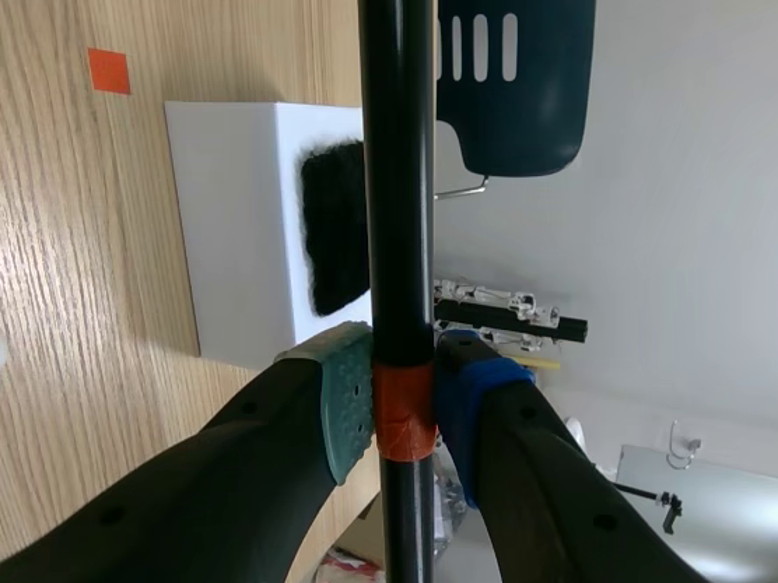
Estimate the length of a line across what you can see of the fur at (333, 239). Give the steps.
True span ~ 9.6 cm
Endpoints: (329, 145), (337, 310)
Apparent span = sqrt((337 - 329)**2 + (310 - 145)**2) = 165 px
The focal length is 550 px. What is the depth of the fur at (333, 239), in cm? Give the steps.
Distance = focal length * true span / apparent span = 550 * 9.6 / 165 = 32.0 cm
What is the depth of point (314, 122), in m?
0.30
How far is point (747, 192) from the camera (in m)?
1.41
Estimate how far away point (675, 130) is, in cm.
134.7
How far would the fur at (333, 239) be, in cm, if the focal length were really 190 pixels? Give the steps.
Distance = focal length * true span / apparent span = 190 * 9.6 / 165 = 11.1 cm
